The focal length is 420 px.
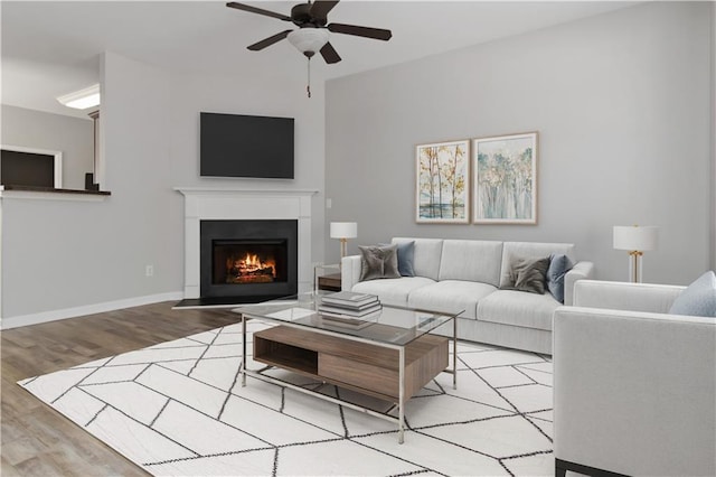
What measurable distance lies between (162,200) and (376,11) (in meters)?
3.32

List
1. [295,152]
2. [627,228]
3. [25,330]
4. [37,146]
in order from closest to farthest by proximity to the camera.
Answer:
[627,228] → [25,330] → [295,152] → [37,146]

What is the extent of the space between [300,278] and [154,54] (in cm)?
312

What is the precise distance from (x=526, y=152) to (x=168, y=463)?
3.87 meters

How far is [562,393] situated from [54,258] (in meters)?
4.66

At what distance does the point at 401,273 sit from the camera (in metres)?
4.26

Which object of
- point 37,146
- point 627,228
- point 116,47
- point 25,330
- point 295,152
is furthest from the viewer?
point 37,146

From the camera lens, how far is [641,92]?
361 centimetres

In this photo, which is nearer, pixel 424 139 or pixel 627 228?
pixel 627 228

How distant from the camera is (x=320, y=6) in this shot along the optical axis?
288 cm

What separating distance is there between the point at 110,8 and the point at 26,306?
113 inches

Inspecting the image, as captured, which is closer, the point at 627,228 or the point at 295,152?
the point at 627,228

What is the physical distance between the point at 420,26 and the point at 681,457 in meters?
3.83

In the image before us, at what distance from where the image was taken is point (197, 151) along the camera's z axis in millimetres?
5305

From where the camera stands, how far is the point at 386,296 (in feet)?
12.1

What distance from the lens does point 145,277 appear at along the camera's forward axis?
502 cm

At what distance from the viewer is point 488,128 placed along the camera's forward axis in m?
4.39

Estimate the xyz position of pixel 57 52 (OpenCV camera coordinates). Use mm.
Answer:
(-3325, -2062, 4648)

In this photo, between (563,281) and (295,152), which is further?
(295,152)

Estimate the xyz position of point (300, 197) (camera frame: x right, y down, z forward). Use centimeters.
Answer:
(-76, -54, 555)

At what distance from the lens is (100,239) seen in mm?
4594

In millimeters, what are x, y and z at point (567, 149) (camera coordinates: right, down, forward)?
(1977, -838, 3957)

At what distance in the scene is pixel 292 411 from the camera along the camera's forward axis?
7.32 feet
